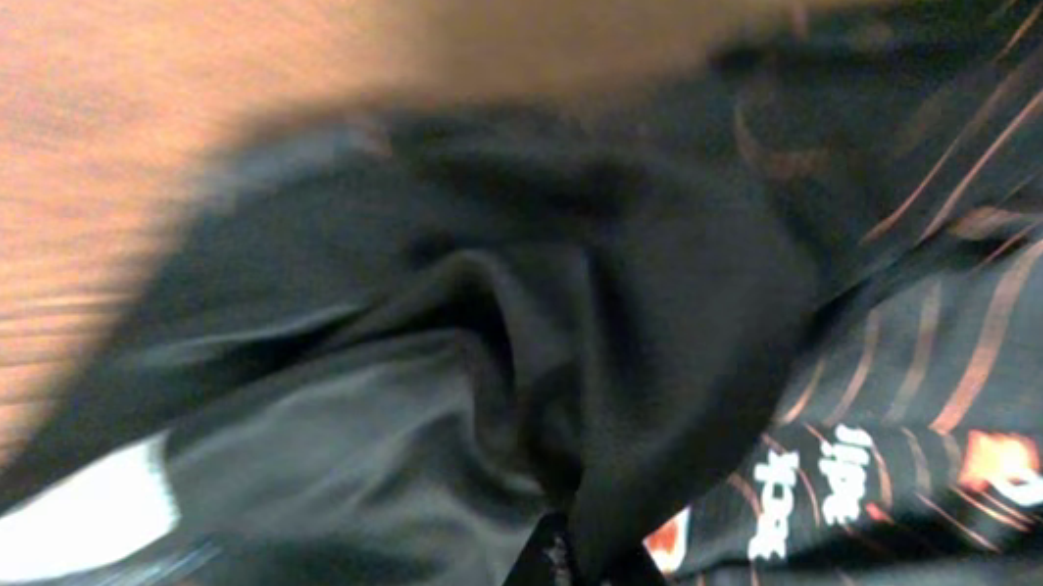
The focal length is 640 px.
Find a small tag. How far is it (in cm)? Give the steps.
Position in the image: (102, 512)
Opposite edges: (49, 489), (90, 570)
Size in pixels = √((90 - 49)² + (570 - 489)²) = 91 px
Real size ≈ 2.3 cm
Distance from the camera = focal length · real size / size in pixels = 640 · 2.3 / 91 = 16.2 cm
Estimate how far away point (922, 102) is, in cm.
13.0
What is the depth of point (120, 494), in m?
0.16
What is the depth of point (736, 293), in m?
0.13
